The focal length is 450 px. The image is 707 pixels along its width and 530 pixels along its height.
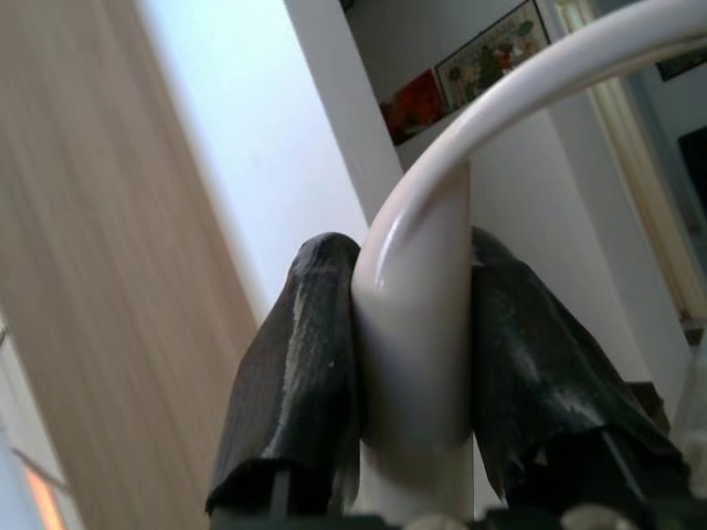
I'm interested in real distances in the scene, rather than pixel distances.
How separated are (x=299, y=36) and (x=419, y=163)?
794 mm

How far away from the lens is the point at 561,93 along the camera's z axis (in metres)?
0.060

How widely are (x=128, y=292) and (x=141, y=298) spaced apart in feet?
0.089

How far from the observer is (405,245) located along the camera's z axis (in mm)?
63

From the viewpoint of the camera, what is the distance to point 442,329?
0.214ft

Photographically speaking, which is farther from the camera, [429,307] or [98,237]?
[98,237]

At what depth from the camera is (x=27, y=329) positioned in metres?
0.778

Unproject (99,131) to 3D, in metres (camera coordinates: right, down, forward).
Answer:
(-0.498, -0.253, 0.901)

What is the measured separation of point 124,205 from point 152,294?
187 mm

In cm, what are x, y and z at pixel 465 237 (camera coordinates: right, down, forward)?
(1.7, -0.3, 6.4)

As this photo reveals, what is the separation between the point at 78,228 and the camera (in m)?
0.848

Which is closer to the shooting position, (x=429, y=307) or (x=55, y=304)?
(x=429, y=307)

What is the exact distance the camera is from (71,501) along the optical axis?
758 millimetres

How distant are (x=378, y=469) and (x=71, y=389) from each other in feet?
2.919

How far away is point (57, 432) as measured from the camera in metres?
0.767

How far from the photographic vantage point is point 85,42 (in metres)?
0.908

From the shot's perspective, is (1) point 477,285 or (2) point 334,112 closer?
(1) point 477,285

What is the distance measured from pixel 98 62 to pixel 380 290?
1075mm

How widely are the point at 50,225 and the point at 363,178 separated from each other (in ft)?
1.900

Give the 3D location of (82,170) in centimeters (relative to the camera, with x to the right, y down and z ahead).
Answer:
(-51.5, -16.9, 86.9)

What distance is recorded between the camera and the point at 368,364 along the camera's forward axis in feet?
0.225
